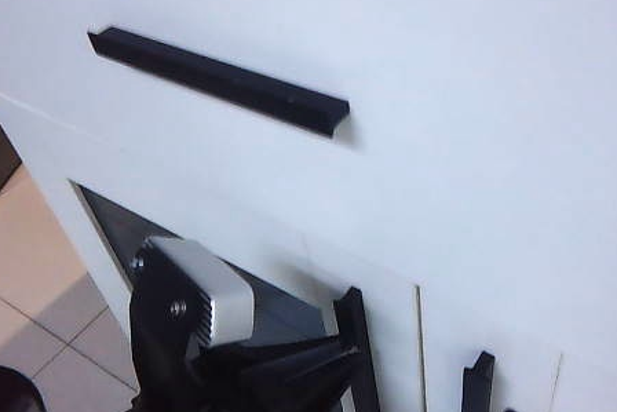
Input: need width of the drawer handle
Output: 16 millimetres.
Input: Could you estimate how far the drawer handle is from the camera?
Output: 268 millimetres.
